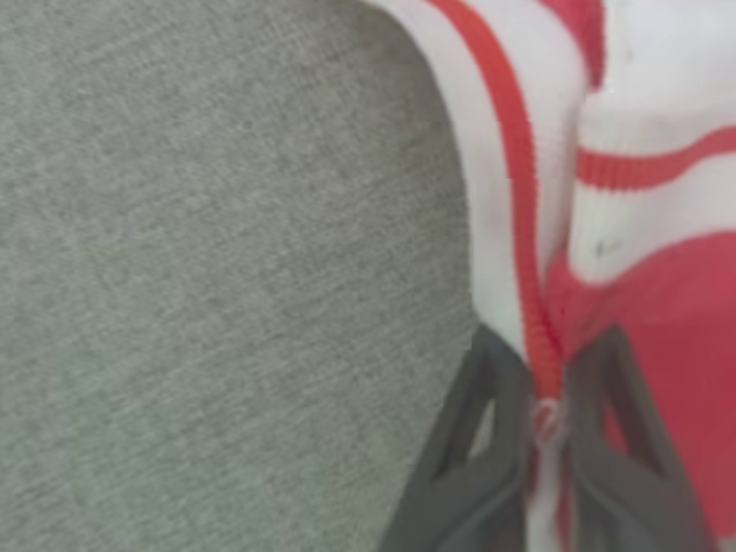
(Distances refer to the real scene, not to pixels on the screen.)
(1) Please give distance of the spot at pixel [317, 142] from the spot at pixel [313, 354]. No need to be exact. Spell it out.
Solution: Four centimetres.
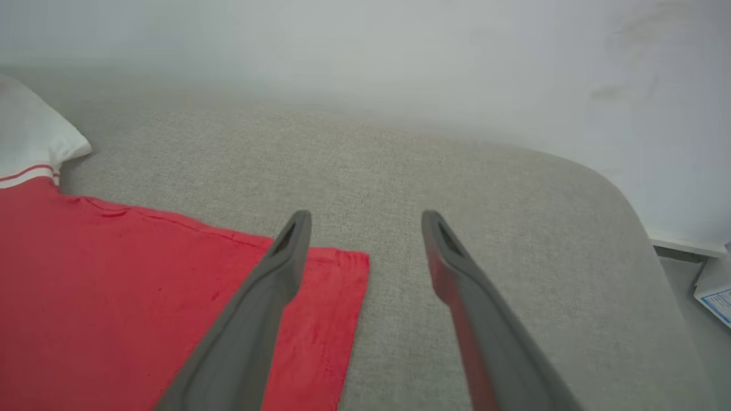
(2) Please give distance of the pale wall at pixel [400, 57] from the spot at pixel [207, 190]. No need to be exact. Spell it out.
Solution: Thirty-three centimetres.
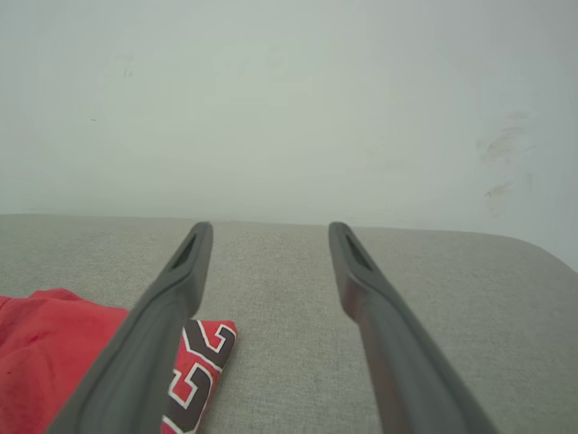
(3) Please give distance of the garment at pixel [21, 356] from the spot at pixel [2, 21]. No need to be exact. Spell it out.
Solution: Seventy-six centimetres.
